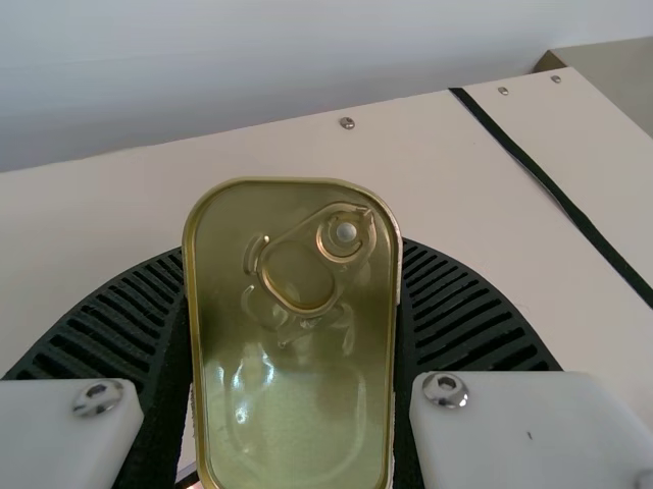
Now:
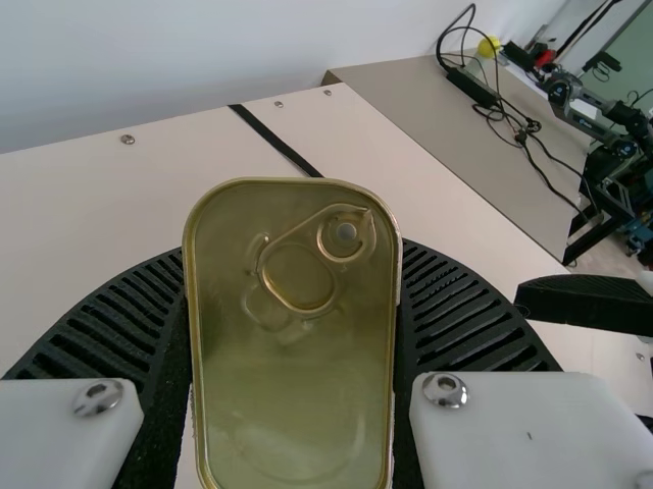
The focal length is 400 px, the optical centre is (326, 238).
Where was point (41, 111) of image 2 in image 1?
[258, 82]
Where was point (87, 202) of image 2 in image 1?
hidden
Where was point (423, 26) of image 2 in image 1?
out of view
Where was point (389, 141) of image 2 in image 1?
[633, 147]
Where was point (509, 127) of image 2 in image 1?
out of view
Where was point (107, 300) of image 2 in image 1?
on the gripper
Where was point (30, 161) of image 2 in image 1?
[249, 140]
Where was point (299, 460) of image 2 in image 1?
moved
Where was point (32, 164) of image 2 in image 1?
[251, 144]
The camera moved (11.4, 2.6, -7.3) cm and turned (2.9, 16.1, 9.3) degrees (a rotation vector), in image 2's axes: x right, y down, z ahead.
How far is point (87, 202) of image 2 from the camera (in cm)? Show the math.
Match in image 1: hidden, so can't triangulate
Depth by eye ~ 35.7 cm
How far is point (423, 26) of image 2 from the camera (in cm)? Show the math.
Match in image 1: out of view, so can't triangulate
Depth by eye ~ 101.8 cm
